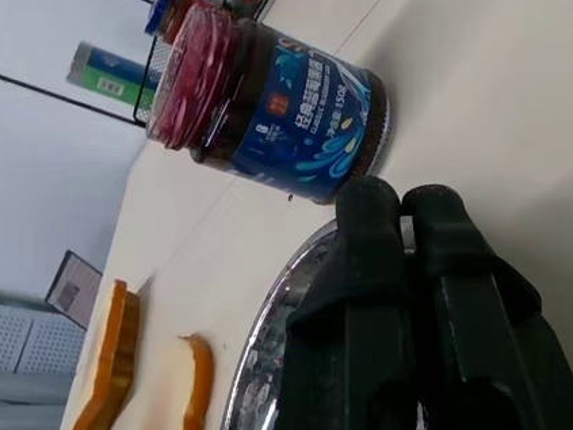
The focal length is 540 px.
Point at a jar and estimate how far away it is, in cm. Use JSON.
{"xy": [267, 110], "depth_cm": 18.4}
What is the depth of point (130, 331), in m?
0.50
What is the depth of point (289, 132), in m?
0.19
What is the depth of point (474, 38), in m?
0.18
